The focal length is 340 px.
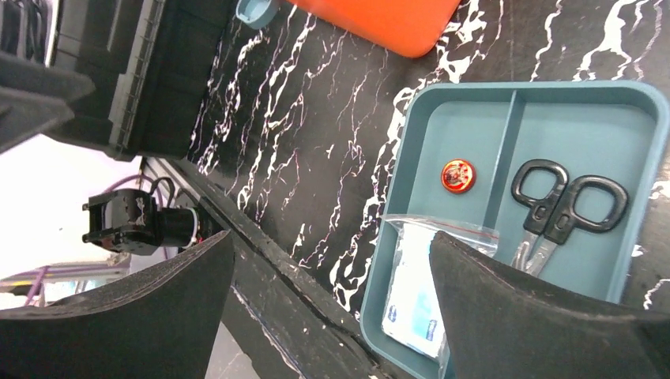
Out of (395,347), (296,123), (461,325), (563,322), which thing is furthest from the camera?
(296,123)

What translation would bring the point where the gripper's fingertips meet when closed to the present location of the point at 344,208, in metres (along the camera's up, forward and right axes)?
(0.003, 0.201, 0.011)

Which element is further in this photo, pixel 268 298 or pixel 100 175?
pixel 100 175

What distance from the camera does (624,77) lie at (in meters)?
0.20

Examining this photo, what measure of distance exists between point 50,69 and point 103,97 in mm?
193

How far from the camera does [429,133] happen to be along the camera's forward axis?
11.42 inches

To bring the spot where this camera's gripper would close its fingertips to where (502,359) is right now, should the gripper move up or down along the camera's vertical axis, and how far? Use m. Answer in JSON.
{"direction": "down", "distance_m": 0.022}

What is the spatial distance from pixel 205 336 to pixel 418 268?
19.2cm

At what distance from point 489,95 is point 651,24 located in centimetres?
9.2

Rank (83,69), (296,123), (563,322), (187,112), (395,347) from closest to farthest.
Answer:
(563,322) < (395,347) < (296,123) < (83,69) < (187,112)

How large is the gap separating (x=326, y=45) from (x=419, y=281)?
0.28 m

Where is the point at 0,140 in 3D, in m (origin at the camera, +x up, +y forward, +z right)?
(0.038, 0.246, -0.243)

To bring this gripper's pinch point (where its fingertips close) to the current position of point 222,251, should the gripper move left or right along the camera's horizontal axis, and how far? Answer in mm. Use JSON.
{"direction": "left", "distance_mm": 41}

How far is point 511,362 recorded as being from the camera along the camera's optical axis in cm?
8.0

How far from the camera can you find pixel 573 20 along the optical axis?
8.94 inches

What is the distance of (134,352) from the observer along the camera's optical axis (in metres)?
0.07

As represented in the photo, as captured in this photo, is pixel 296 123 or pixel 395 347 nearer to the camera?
pixel 395 347

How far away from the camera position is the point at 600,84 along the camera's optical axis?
0.19 metres

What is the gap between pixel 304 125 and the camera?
15.98 inches

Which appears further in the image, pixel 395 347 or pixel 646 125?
pixel 395 347

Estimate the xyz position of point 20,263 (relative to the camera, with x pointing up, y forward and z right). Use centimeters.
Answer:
(-14.0, 67.4, -62.6)

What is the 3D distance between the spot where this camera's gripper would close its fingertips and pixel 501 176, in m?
0.15

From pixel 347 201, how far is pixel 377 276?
0.09 m

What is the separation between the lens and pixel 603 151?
20.7cm

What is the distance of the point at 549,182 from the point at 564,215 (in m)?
0.02

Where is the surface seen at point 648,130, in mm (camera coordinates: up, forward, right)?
(36, 194, 179)

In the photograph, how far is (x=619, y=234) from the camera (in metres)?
0.20
